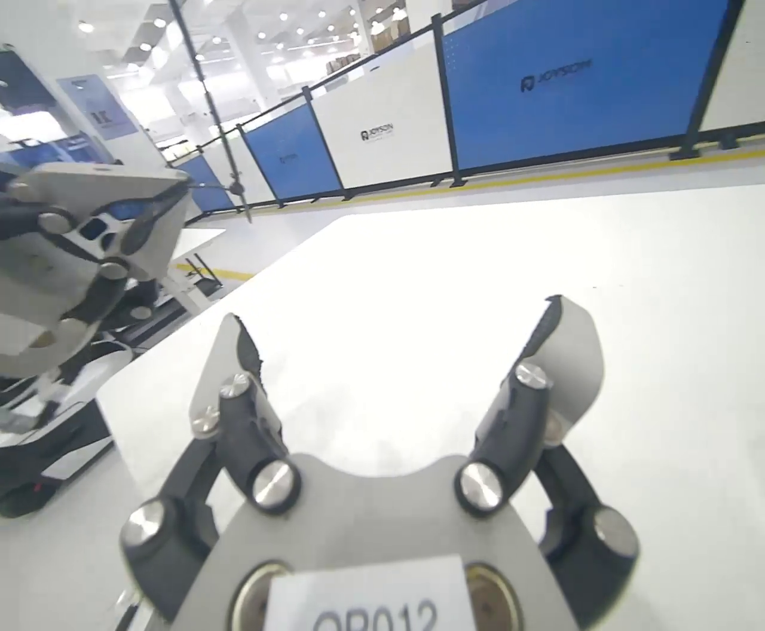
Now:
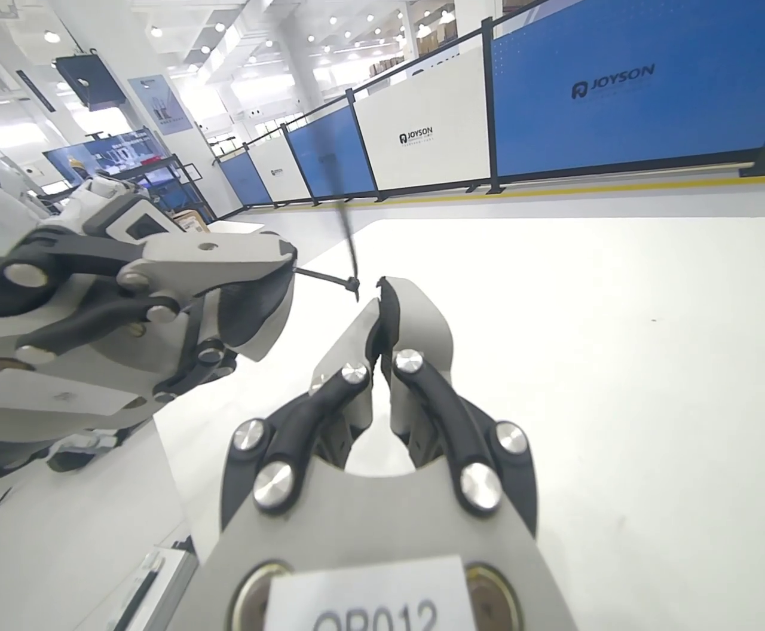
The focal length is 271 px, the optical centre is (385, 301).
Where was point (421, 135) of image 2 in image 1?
[382, 132]
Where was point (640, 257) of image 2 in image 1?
[582, 233]
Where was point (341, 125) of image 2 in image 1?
[300, 123]
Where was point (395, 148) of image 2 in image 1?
[357, 145]
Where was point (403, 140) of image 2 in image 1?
[364, 137]
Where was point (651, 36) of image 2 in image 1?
[587, 31]
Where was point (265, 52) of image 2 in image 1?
[213, 50]
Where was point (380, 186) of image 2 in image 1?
[345, 185]
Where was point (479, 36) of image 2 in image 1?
[430, 32]
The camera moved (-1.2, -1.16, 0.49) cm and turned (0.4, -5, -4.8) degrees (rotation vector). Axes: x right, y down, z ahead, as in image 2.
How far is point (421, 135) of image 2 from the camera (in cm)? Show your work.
Same point in image 1: (382, 132)
Lens distortion: small
With the camera's turn undone = (382, 132) rotated by (-0.4, 5, 4.8) degrees = (420, 135)
Disparity in x = 420 - 421 = -1 px, too small to triangulate
Estimated depth ≈ 239.2 cm
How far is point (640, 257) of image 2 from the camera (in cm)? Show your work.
Same point in image 1: (582, 233)
Lens distortion: small
With the camera's turn undone = (582, 233) rotated by (-0.4, 5, 4.8) degrees = (626, 249)
Disparity in x = 626 - 640 = -14 px
Pixels from centre = 626 - 385 = 241 px
Depth = (focal length * move right - pixels from centre * move ahead) / disparity = (271 * (-1.2) - 241 * 0.49) / (-14) = (-325.2 - 118.09) / (-14) = -443.29 / (-14) = 31.7 cm
